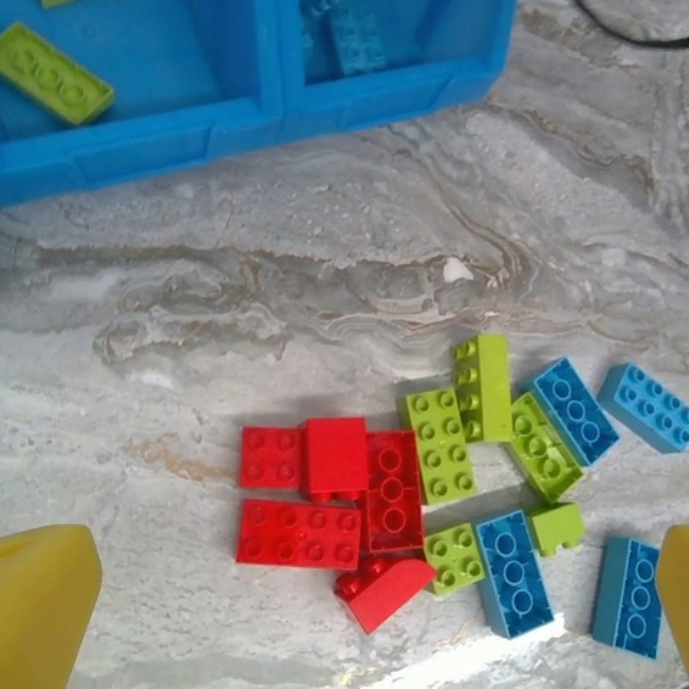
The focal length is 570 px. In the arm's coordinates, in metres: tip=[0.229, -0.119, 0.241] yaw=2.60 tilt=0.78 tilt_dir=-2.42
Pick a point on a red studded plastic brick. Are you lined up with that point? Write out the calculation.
Red studded plastic brick: at (286, 534)
Going straight down, the gripper lands at: (258, 527)
Error right in the image ~ 0.014 m
Error up in the image ~ -0.004 m
Image right, in the arm's axes = (cos(yaw), sin(yaw)) = (cos(2.60), sin(2.60)) = (-0.857, 0.516)
Image up, in the arm's axes = (-sin(yaw), cos(yaw)) = (-0.516, -0.857)
Move = error right * image right + error up * image up = 0.014 * (-0.857, 0.516) + (-0.004) * (-0.516, -0.857) = (-0.010, 0.011) m
New position = tip + move = (0.229, -0.119) + (-0.010, 0.011) = (0.219, -0.108) m
Distance to move = sqrt((-0.010)**2 + 0.011**2) = 0.015 m
Lined up (within 0.02 m)? 0.015 < 0.02, so yes
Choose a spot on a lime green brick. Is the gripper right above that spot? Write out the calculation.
Lime green brick: at (481, 358)
Going straight down, the gripper lands at: (258, 527)
Error right in the image ~ 0.124 m
Error up in the image ~ 0.094 m
Image right, in the arm's axes = (cos(yaw), sin(yaw)) = (cos(2.60), sin(2.60)) = (-0.857, 0.516)
Image up, in the arm's axes = (-sin(yaw), cos(yaw)) = (-0.516, -0.857)
Move = error right * image right + error up * image up = 0.124 * (-0.857, 0.516) + 0.094 * (-0.516, -0.857) = (-0.155, -0.017) m
New position = tip + move = (0.229, -0.119) + (-0.155, -0.017) = (0.074, -0.136) m
Distance to move = sqrt((-0.155)**2 + (-0.017)**2) = 0.156 m
Lined up (within 0.02 m)? 0.156 >= 0.02, so no
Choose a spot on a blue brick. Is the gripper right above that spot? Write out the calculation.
Blue brick: at (635, 398)
Going straight down, the gripper lands at: (258, 527)
Error right in the image ~ 0.240 m
Error up in the image ~ 0.079 m
Image right, in the arm's axes = (cos(yaw), sin(yaw)) = (cos(2.60), sin(2.60)) = (-0.857, 0.516)
Image up, in the arm's axes = (-sin(yaw), cos(yaw)) = (-0.516, -0.857)
Move = error right * image right + error up * image up = 0.240 * (-0.857, 0.516) + 0.079 * (-0.516, -0.857) = (-0.246, 0.056) m
New position = tip + move = (0.229, -0.119) + (-0.246, 0.056) = (-0.017, -0.063) m
Distance to move = sqrt((-0.246)**2 + 0.056**2) = 0.252 m
Lined up (within 0.02 m)? 0.252 >= 0.02, so no
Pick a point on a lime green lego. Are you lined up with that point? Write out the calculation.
Lime green lego: at (43, 72)
Going straight down, the gripper lands at: (258, 527)
Error right in the image ~ -0.133 m
Error up in the image ~ 0.240 m
Image right, in the arm's axes = (cos(yaw), sin(yaw)) = (cos(2.60), sin(2.60)) = (-0.857, 0.516)
Image up, in the arm's axes = (-sin(yaw), cos(yaw)) = (-0.516, -0.857)
Move = error right * image right + error up * image up = -0.133 * (-0.857, 0.516) + 0.240 * (-0.516, -0.857) = (-0.010, -0.274) m
New position = tip + move = (0.229, -0.119) + (-0.010, -0.274) = (0.219, -0.393) m
Distance to move = sqrt((-0.010)**2 + (-0.274)**2) = 0.274 m
Lined up (within 0.02 m)? 0.274 >= 0.02, so no
